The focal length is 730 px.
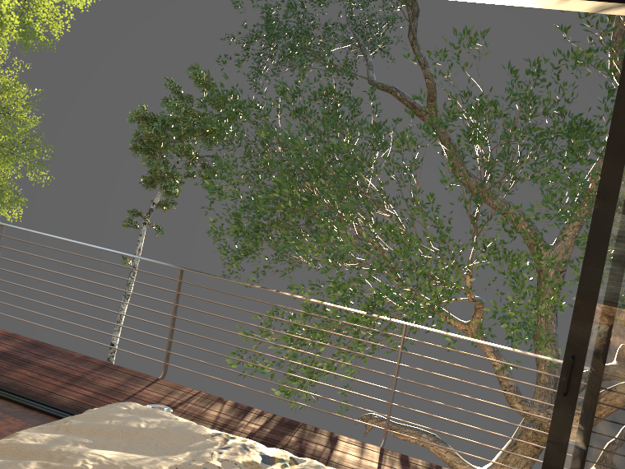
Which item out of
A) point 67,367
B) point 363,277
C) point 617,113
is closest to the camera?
point 617,113

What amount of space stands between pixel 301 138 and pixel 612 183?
505cm

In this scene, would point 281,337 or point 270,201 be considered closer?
point 281,337

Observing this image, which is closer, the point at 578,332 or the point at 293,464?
the point at 293,464

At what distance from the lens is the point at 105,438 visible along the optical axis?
2441mm

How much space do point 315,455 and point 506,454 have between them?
27.5 feet

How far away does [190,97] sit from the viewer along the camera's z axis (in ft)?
79.2

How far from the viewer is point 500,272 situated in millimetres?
7238

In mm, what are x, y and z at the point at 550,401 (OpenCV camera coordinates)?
(3887, 2735, 11502)

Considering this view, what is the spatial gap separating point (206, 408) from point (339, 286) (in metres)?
3.06

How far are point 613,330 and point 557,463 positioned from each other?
2.00 ft

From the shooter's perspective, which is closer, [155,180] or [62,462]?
[62,462]

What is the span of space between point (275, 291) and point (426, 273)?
2553 mm

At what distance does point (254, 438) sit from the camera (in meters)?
4.21

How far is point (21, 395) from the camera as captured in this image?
438cm

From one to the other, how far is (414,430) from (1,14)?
11.2 metres

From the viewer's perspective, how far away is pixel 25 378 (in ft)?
15.4

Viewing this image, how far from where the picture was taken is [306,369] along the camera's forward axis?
27.8 feet

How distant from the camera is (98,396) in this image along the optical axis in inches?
180

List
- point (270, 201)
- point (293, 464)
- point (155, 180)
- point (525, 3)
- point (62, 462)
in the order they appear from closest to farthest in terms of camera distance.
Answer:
point (62, 462), point (293, 464), point (525, 3), point (270, 201), point (155, 180)

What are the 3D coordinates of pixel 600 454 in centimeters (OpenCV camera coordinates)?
(118, 90, 285)

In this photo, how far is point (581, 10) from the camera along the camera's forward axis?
356cm

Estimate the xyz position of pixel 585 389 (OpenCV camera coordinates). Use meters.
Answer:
(1.12, 0.64, 2.88)
